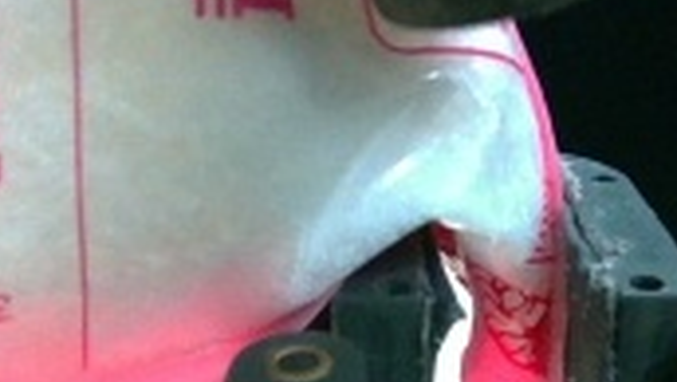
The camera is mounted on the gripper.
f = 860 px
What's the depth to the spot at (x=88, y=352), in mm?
102mm.
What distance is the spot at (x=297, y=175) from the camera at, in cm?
10.9cm.
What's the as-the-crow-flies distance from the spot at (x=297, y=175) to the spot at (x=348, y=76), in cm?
1.4cm.
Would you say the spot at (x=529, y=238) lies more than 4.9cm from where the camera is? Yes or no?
Yes.
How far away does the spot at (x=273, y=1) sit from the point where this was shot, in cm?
10.6cm.
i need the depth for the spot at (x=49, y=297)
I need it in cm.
10.6cm.
